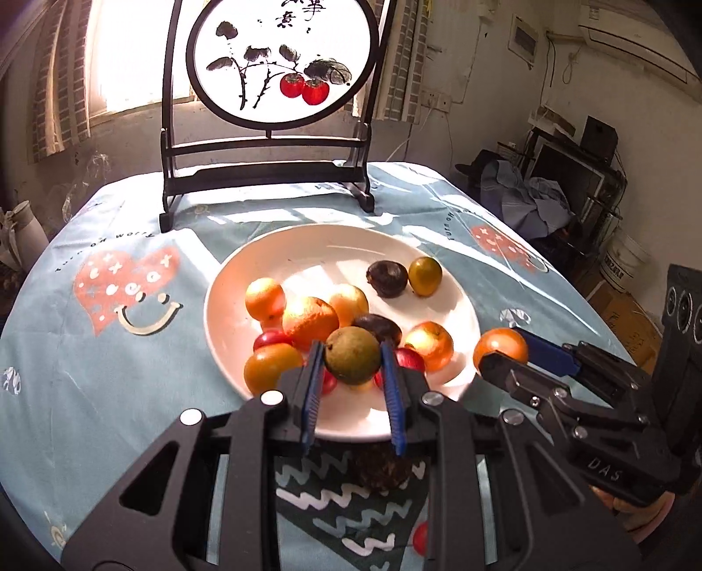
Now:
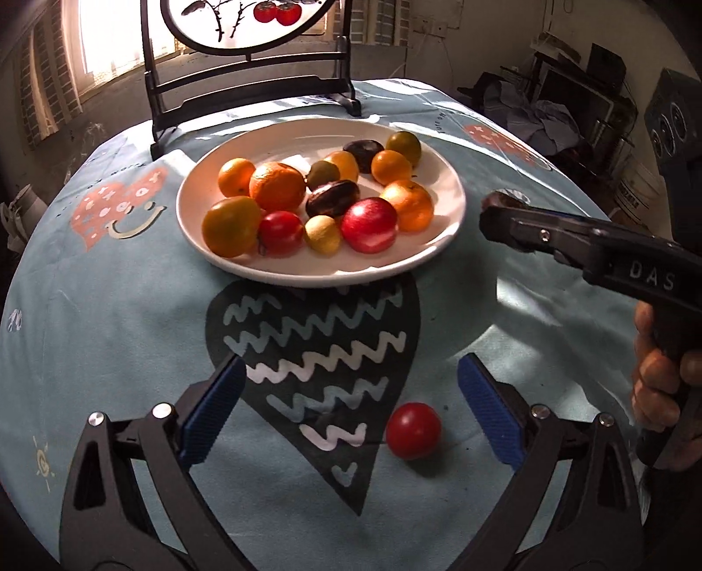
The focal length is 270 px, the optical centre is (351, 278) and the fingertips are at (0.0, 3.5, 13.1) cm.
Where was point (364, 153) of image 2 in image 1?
[388, 280]
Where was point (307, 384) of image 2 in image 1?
[347, 509]
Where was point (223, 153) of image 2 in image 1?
[246, 257]
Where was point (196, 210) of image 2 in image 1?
[224, 330]
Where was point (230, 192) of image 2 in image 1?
[260, 317]
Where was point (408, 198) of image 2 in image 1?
[435, 346]
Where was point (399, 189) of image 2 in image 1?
[427, 335]
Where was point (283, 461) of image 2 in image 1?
[330, 566]
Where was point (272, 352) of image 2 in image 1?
[313, 484]
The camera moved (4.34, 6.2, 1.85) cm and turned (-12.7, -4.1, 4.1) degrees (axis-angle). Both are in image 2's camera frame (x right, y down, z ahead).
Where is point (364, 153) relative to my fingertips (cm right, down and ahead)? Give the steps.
Match in image 1: (388, 280)
Lens distortion: too large to triangulate
Depth by eye ≈ 25.4 cm
Right of the camera ≈ 1.3 cm
Down from the camera ≈ -12.7 cm
From the fingertips = (right, down, depth) − fingertips = (1.3, -12.7, 25.4) − (0.0, 3.5, 13.1) = (1.3, -16.2, 12.3) cm
Is that point where the fingertips would close? no
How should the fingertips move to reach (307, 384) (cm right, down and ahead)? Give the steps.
Match in image 1: (347, 509)
Lens distortion: too large to triangulate
Depth by eye ≈ 14.6 cm
Right of the camera ≈ -2.5 cm
Down from the camera ≈ 6.1 cm
From the fingertips = (right, down, depth) − fingertips = (-2.5, 6.1, 14.6) − (0.0, 3.5, 13.1) = (-2.5, 2.6, 1.5) cm
Is that point where the fingertips would close? no
